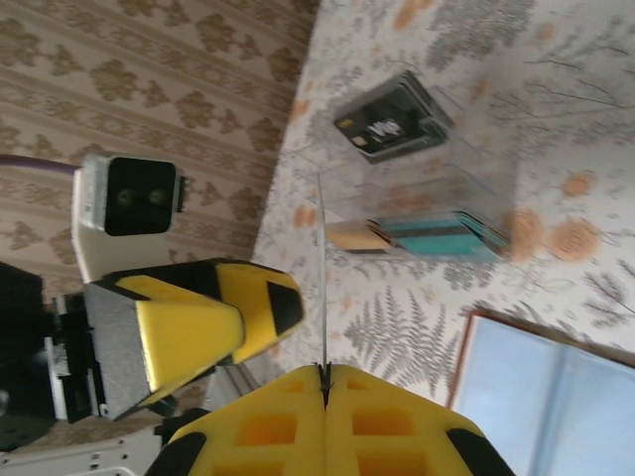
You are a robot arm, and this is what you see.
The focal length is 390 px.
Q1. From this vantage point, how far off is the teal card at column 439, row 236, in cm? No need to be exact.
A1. 30 cm, roughly.

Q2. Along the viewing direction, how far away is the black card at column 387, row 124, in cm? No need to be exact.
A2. Estimated at 29 cm.

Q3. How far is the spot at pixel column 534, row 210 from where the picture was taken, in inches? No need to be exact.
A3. Approximately 11 in.

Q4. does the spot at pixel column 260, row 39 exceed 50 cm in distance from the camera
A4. Yes.

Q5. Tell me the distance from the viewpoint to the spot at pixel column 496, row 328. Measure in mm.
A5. Estimated at 277 mm.

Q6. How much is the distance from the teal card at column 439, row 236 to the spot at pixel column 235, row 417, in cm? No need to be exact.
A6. Roughly 26 cm.

